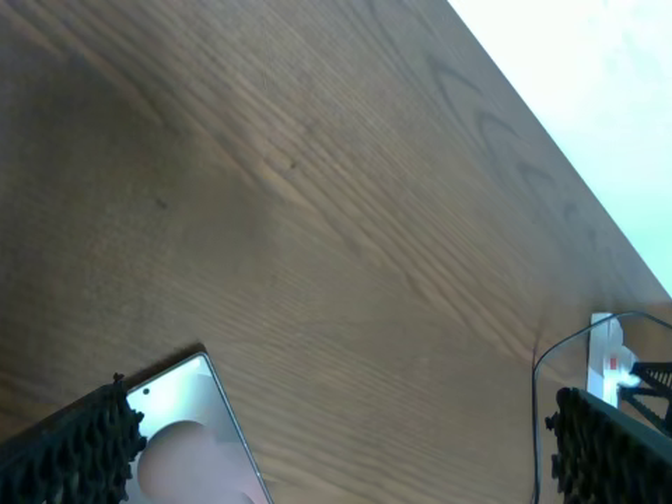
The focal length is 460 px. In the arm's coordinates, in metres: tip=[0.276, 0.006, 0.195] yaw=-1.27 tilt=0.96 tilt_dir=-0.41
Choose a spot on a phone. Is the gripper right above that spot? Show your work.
Phone: at (195, 464)
Spot straight below the gripper: (93, 374)
Gap right in the image ≈ 0.057 m
Gap up in the image ≈ -0.052 m
Image right, in the arm's axes = (cos(yaw), sin(yaw)) = (cos(-1.27), sin(-1.27)) = (0.296, -0.955)
Image up, in the arm's axes = (-sin(yaw), cos(yaw)) = (0.955, 0.296)
Move = gap right × image right + gap up × image up = 0.057 × (0.296, -0.955) + (-0.052) × (0.955, 0.296) = (-0.033, -0.070) m
Target = tip + move = (0.276, 0.006) + (-0.033, -0.070) = (0.243, -0.064) m
Distance to move = √((-0.033)² + (-0.070)²) = 0.077 m
Lined up (within 0.02 m)? 0.077 ≥ 0.02, so no
